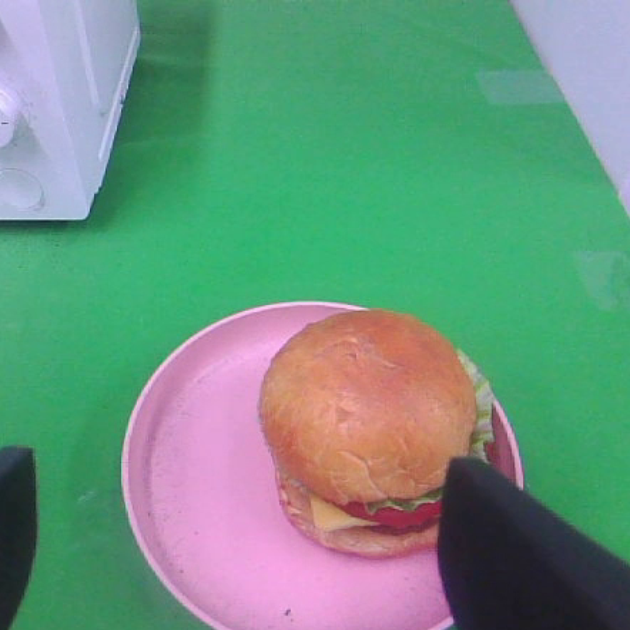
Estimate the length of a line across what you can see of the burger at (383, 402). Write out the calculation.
Real size: about 11.9 cm
Edges: (306, 535), (428, 325)
Size in pixels = sqrt((428 - 306)^2 + (535 - 325)^2) = 243 px
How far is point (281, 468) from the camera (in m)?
0.34
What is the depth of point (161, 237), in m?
0.54
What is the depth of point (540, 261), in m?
0.51
